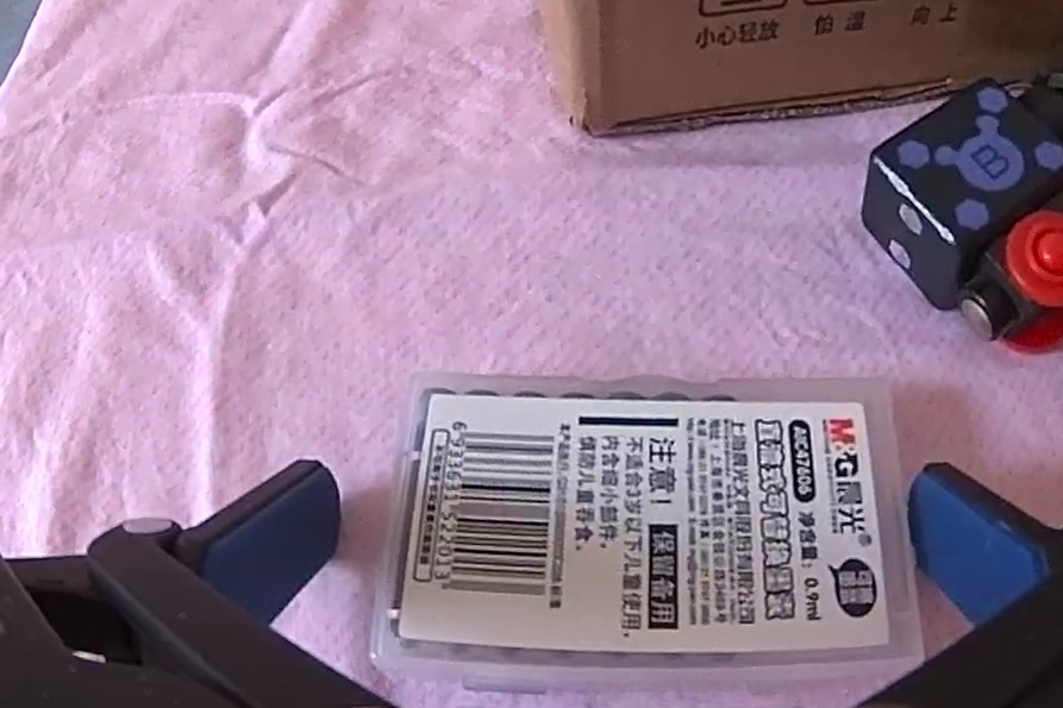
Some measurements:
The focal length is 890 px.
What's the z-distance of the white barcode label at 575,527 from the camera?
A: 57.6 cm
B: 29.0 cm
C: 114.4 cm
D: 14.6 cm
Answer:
D
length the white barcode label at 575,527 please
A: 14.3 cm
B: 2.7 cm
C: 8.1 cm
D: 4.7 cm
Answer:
C
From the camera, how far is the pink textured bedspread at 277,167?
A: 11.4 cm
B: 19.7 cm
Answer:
B
